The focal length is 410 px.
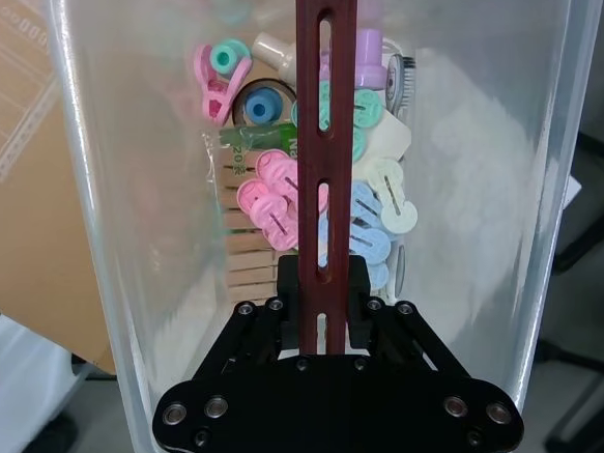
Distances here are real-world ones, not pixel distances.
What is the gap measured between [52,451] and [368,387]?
1.207 m

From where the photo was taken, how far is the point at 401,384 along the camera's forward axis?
0.379ft

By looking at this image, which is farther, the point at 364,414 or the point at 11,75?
the point at 11,75

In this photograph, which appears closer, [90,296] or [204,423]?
[204,423]

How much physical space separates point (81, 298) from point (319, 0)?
45.6 cm

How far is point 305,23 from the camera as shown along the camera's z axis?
132 millimetres

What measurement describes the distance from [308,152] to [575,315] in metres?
1.258

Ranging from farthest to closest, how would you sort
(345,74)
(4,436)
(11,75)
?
(4,436) > (11,75) > (345,74)

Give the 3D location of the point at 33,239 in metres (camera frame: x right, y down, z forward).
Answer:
(-0.300, 0.015, 0.444)

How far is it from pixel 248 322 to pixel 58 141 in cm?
38.8

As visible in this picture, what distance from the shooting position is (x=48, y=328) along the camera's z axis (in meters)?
0.468

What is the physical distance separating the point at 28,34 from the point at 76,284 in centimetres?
26.8

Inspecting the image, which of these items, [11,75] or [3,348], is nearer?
[11,75]

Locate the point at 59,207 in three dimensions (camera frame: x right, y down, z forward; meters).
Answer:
(-0.268, -0.021, 0.441)

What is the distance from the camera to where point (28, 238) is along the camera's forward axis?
0.443m

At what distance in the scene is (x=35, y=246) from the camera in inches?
17.54

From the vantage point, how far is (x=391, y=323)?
0.146m

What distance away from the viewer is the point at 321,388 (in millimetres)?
114

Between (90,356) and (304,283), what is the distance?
1.427 ft

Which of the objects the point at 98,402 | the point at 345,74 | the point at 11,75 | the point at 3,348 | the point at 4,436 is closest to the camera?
the point at 345,74

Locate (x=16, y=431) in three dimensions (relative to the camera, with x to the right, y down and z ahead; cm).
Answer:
(-53.8, 38.6, 74.6)

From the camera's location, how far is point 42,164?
1.402ft

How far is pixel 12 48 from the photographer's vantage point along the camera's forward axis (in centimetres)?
39.8
